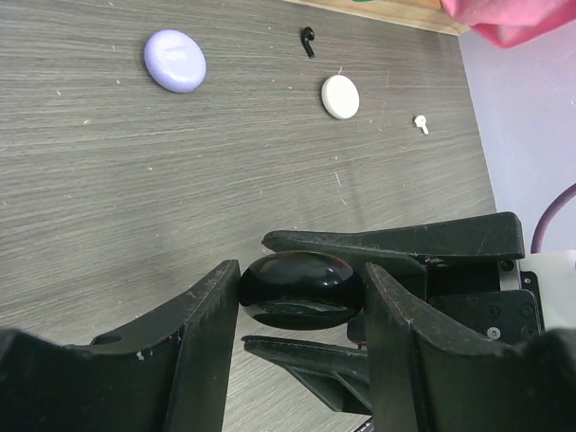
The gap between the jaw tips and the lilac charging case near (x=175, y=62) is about 23 centimetres.
